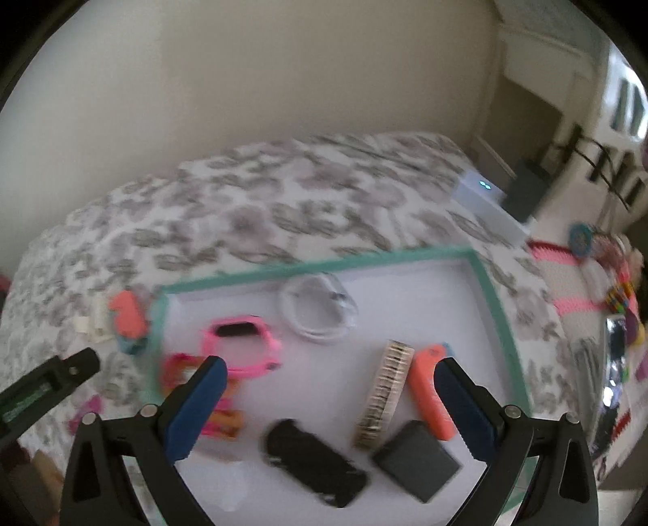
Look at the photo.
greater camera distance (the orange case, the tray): the tray
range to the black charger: 4.8in
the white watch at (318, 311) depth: 8.1in
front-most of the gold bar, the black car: the black car
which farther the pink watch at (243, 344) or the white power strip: the white power strip
